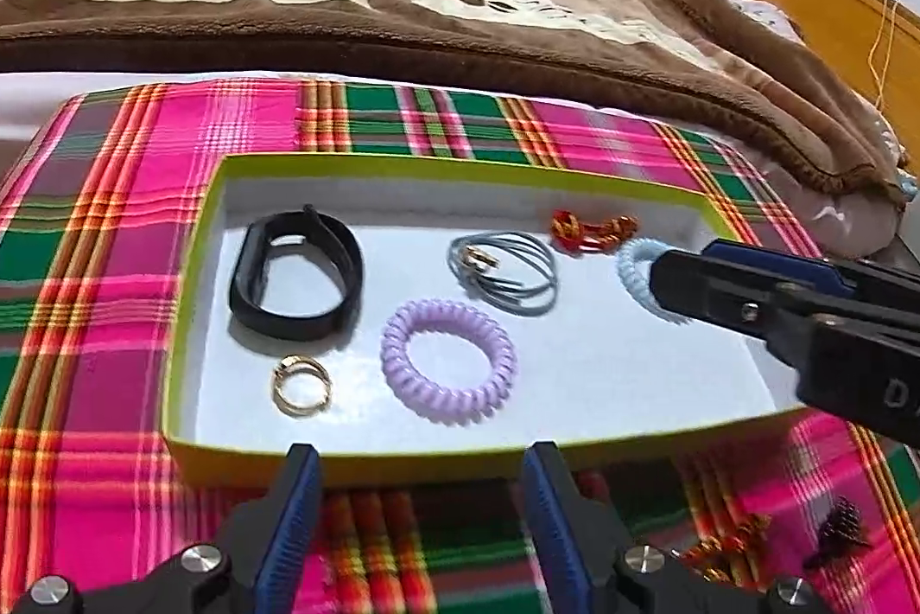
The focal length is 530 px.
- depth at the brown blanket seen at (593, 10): 94.4 centimeters
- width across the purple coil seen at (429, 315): 5.4 centimeters
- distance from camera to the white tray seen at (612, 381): 22.4 centimeters
